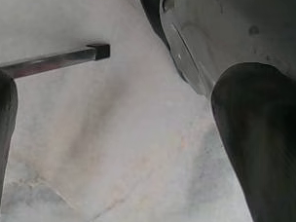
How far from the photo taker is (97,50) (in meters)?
0.584

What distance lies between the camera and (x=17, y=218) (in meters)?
0.695

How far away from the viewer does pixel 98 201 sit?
2.260 feet

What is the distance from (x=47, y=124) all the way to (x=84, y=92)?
0.084m

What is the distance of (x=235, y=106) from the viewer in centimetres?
9.1

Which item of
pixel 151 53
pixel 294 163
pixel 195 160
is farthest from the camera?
pixel 195 160

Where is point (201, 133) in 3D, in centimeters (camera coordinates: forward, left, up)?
(65.7, -8.5, -3.6)

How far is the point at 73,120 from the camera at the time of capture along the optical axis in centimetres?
63.9

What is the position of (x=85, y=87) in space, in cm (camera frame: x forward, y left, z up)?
(62.2, 10.2, 3.9)

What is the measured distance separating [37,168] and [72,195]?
0.079 metres

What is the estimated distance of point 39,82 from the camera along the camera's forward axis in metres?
0.616

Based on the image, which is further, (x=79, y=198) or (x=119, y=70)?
(x=79, y=198)

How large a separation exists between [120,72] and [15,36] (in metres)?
0.179

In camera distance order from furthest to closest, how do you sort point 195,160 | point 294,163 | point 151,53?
point 195,160 > point 151,53 > point 294,163

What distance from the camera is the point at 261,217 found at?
85 mm

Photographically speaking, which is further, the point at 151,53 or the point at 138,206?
the point at 138,206

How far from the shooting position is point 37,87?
618mm

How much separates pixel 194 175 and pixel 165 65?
0.196m

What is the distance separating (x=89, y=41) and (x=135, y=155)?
206mm

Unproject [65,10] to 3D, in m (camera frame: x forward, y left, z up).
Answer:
(0.581, 0.127, 0.157)

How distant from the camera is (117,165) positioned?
26.34 inches

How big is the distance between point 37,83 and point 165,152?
0.242m

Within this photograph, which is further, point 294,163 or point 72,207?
point 72,207
